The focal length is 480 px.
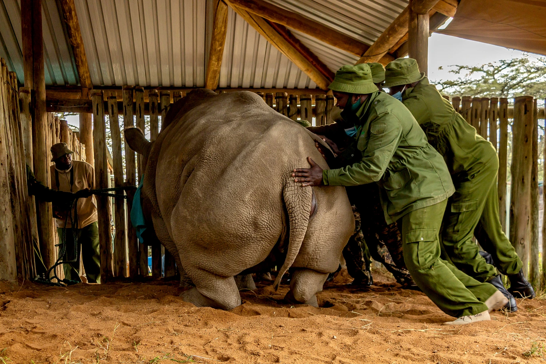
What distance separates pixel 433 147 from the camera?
441cm

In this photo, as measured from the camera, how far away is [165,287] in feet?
17.0

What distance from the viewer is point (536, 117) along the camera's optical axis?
5871 millimetres

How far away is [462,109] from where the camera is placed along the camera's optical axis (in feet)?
19.9

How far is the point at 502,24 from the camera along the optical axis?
5277 millimetres

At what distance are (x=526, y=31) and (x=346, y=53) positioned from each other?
4321 mm

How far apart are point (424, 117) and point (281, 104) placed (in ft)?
8.34

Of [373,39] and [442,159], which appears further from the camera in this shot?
[373,39]

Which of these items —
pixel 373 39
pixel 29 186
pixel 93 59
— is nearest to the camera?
pixel 29 186

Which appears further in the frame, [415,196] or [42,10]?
[42,10]

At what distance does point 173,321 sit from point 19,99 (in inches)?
169

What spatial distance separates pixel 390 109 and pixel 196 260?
1930mm

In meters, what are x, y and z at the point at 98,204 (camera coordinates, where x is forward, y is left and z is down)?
(6.23, 2.27, 0.29)

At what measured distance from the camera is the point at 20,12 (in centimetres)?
802

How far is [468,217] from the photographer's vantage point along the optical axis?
14.9ft

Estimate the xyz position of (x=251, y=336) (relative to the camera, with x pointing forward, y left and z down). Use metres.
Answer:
(3.02, 0.14, 0.98)

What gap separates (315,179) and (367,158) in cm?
43

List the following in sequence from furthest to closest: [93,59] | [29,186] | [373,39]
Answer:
[93,59] → [373,39] → [29,186]

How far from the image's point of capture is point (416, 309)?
170 inches

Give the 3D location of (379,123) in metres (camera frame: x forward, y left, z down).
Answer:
(3.66, -0.82, -0.45)

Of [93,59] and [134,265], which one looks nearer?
[134,265]

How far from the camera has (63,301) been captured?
418 cm

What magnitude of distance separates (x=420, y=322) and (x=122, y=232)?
13.4 ft
